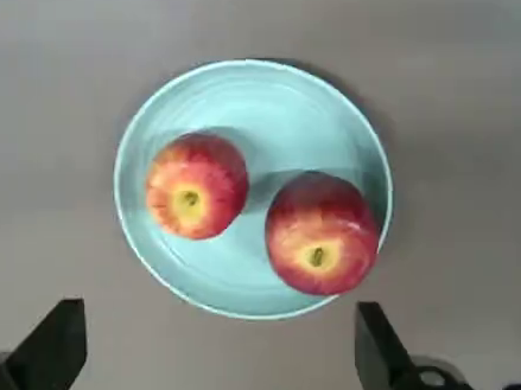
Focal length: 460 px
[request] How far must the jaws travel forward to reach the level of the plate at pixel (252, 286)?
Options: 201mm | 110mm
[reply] 201mm
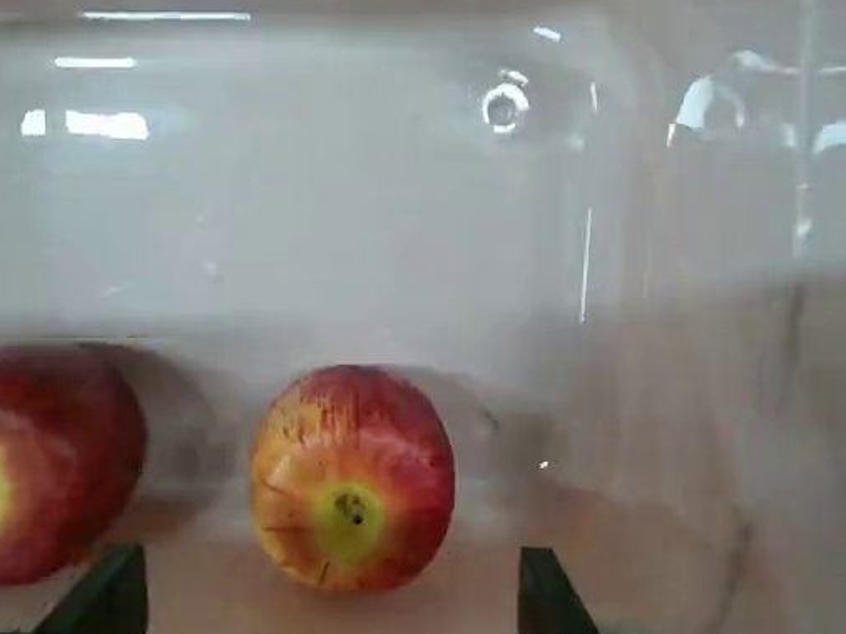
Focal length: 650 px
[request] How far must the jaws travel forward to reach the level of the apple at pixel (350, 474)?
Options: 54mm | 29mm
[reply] 29mm
